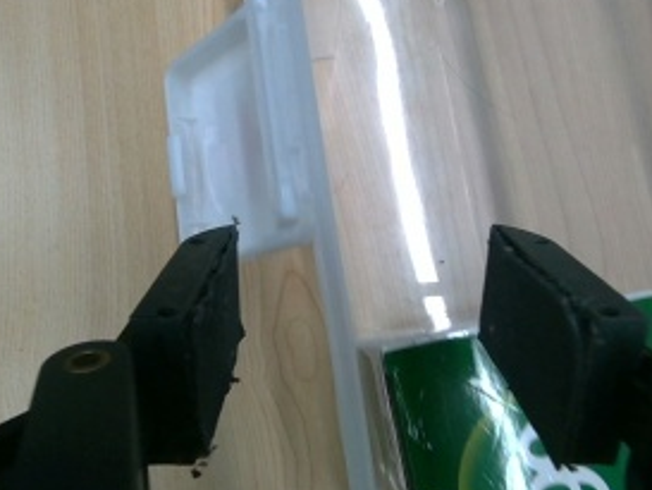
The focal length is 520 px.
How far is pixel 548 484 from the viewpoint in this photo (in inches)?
5.00

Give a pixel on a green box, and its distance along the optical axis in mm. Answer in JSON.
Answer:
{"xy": [464, 448], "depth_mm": 128}

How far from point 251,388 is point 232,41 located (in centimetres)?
12.9

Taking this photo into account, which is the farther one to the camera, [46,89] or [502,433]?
[46,89]

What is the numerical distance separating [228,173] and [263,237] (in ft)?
0.10

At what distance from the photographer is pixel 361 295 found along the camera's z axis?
0.21 meters

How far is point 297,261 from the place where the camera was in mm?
215

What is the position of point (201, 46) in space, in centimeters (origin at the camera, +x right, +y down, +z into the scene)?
(-3.9, -6.3, 16.3)

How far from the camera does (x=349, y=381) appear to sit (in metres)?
0.21

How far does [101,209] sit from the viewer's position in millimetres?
216

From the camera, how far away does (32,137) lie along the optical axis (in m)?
0.22

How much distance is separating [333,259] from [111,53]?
0.442ft

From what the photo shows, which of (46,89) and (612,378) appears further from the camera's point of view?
(46,89)

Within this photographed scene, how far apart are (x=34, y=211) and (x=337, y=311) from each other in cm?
13.3

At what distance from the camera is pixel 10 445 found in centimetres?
6.4

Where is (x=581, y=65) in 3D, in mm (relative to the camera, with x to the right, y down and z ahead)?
(115, -80, 231)

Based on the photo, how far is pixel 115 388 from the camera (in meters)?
0.06

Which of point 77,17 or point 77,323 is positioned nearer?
point 77,323

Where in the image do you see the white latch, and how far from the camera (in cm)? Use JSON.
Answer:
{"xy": [232, 149], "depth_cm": 15.5}
